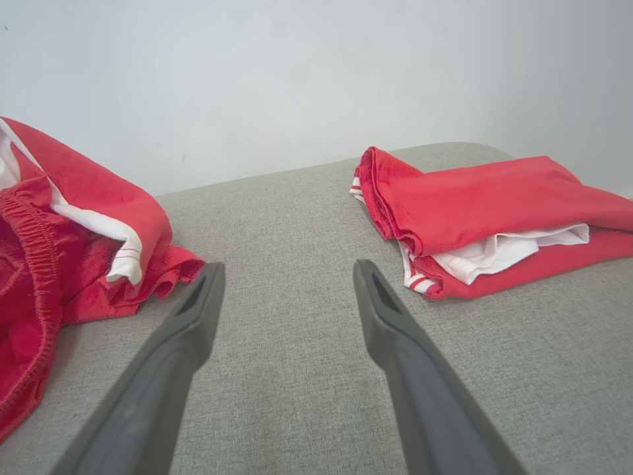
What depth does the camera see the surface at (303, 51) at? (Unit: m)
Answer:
0.522
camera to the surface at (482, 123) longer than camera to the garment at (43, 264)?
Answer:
Yes
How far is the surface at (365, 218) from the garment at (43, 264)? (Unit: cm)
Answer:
25.1
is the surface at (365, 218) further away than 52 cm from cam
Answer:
No
